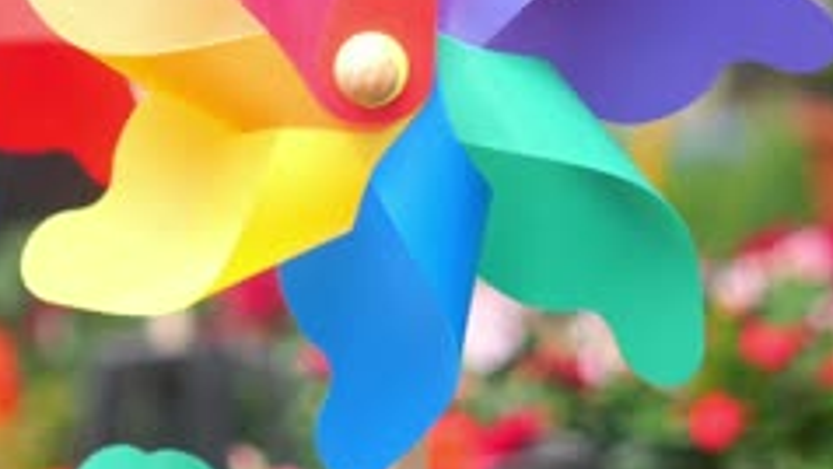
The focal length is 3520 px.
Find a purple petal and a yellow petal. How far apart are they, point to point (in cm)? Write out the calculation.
Purple petal: pixel (628, 8), depth ≈ 95.3 cm
Yellow petal: pixel (197, 211), depth ≈ 94.8 cm
Gap across the image ≈ 12.9 cm
Depth gap = 95.3 − 94.8 = 0.5 cm
Straight-line distance = √(gap across the image² + depth gap²) = √(12.9² + 0.5²) = 12.9 cm
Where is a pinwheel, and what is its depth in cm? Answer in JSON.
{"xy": [390, 43], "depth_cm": 94.6}
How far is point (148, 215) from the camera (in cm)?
94.8
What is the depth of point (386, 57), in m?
0.943
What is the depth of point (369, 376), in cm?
94.7
